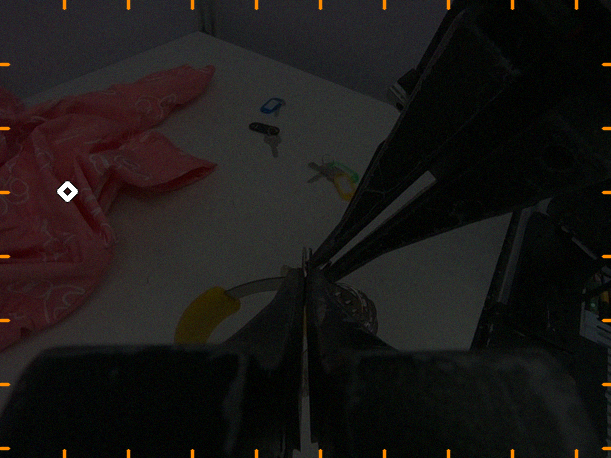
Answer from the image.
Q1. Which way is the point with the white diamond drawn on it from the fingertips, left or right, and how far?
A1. For the point with the white diamond drawn on it: 23.5 centimetres to the left.

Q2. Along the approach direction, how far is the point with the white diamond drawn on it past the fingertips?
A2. Close to 18.0 centimetres.

